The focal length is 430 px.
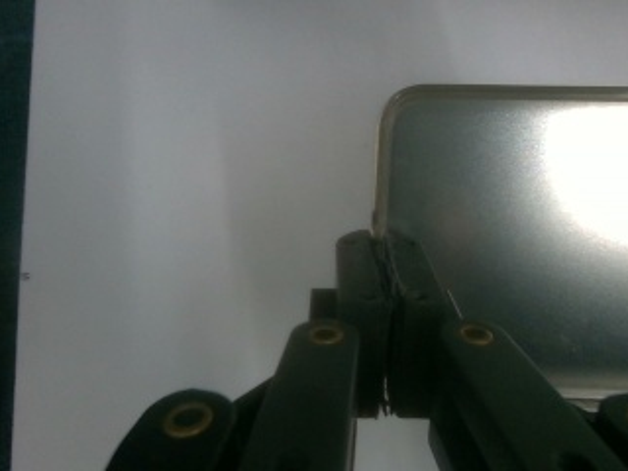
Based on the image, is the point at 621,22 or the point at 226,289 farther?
the point at 621,22

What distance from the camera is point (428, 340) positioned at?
0.08m

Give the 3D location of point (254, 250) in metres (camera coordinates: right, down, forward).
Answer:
(-0.025, 0.006, 0.183)

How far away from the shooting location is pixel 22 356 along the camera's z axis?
15.9cm

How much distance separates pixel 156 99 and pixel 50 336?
0.11m

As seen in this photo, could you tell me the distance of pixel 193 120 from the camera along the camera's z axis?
19.3 centimetres

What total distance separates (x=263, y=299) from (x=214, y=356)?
29mm

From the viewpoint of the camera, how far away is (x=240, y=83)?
0.20 m

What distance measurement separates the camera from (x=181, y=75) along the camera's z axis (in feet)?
0.65

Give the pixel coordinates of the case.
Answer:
(556, 244)

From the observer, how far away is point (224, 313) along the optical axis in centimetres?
17.5

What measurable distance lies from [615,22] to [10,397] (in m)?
0.38

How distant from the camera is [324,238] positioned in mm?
190

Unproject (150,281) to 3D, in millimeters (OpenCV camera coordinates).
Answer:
(-65, 18, 173)

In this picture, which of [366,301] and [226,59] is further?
[226,59]

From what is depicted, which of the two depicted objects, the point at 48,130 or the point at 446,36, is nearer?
the point at 48,130

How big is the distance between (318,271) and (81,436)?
106 mm

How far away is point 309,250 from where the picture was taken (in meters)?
0.19
